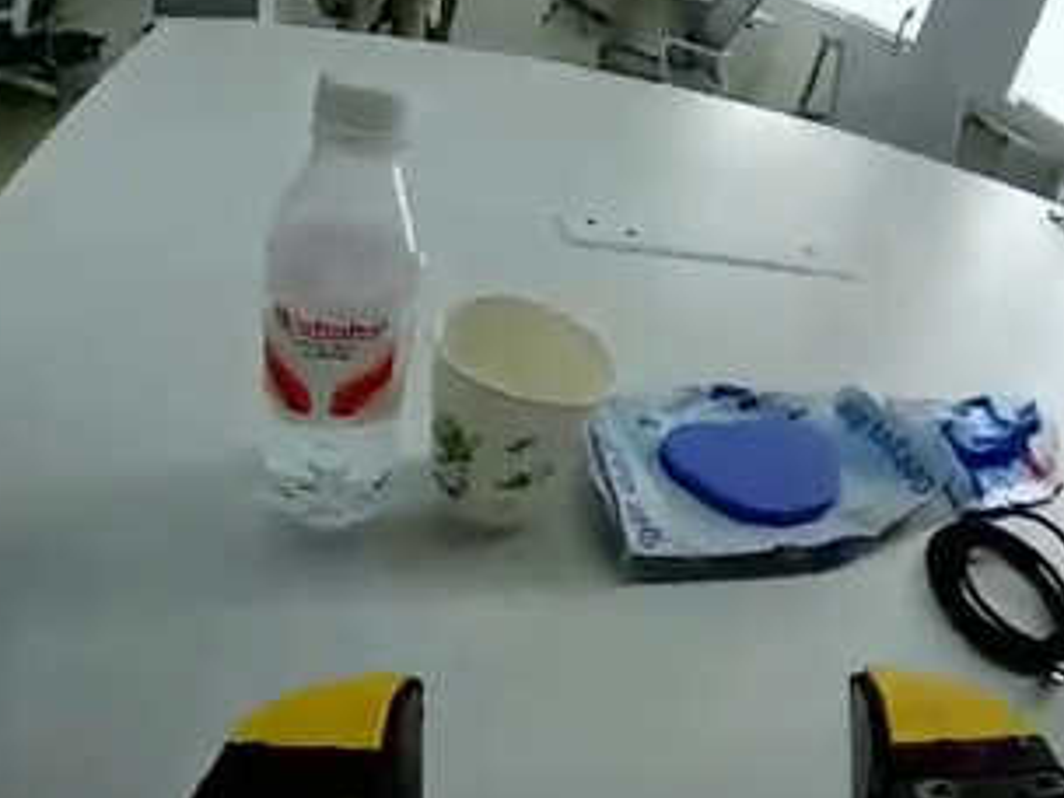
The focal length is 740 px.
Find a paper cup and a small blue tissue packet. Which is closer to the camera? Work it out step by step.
Paper cup: pixel (481, 453), depth ≈ 27.4 cm
Small blue tissue packet: pixel (722, 477), depth ≈ 36.4 cm
Comparison: 27.4 < 36.4
Answer: paper cup
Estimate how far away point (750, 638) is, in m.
0.300
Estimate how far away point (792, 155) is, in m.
1.011
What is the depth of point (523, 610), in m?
0.278
